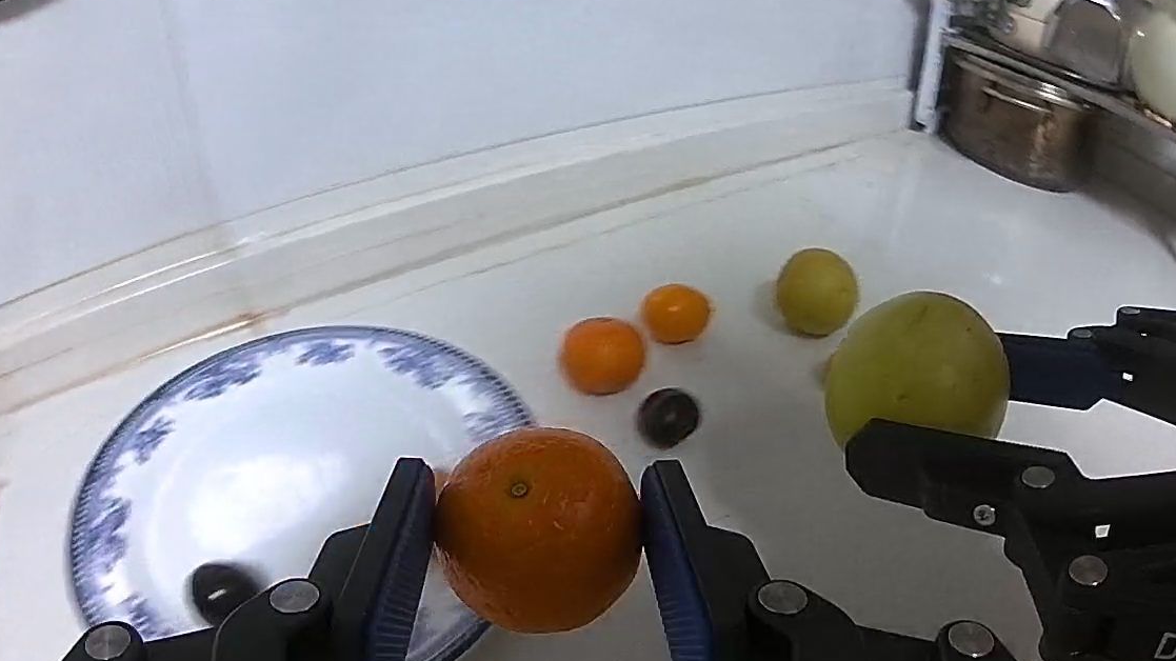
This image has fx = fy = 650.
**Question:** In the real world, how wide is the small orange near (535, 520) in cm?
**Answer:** 4 centimetres.

